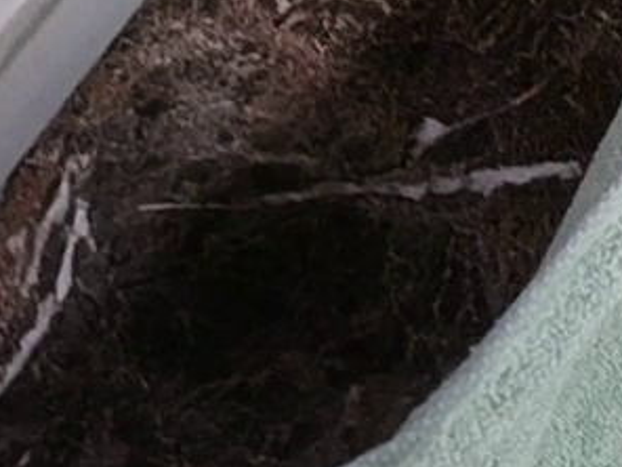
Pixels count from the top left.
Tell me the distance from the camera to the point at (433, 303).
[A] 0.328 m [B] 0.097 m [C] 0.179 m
[C]
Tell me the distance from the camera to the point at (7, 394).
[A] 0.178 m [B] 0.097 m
[A]
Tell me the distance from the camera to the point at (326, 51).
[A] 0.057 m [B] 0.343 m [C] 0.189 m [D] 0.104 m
[C]
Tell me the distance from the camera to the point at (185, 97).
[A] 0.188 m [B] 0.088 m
[A]
